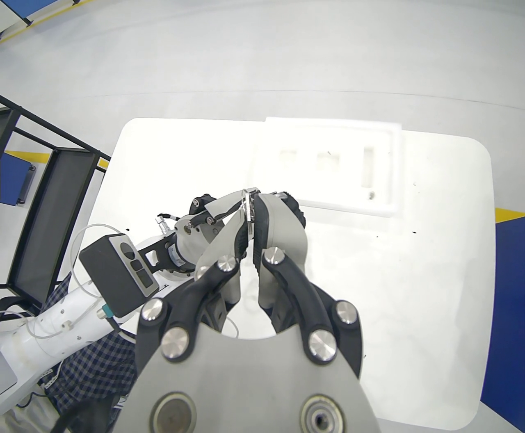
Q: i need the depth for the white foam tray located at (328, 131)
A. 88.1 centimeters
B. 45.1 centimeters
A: B.
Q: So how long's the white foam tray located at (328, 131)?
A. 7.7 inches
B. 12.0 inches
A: B.
